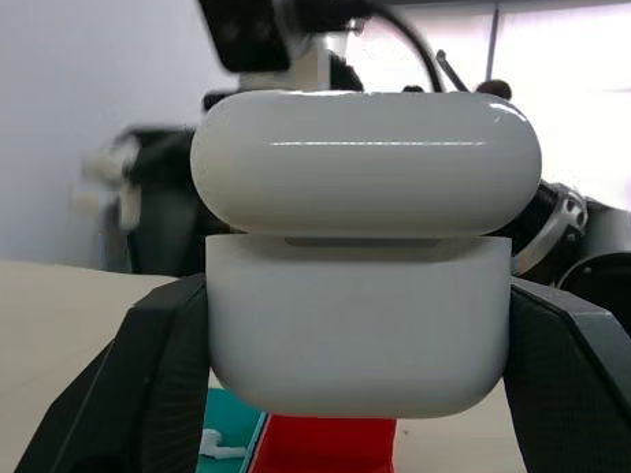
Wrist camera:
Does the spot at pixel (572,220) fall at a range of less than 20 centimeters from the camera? no
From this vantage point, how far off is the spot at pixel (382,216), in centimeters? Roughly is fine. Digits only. 8
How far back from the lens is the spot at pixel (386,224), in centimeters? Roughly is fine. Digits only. 8
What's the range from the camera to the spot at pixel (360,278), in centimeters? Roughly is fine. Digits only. 9
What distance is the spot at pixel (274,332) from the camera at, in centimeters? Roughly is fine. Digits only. 9
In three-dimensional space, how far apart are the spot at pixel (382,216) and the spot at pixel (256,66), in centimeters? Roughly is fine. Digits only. 18
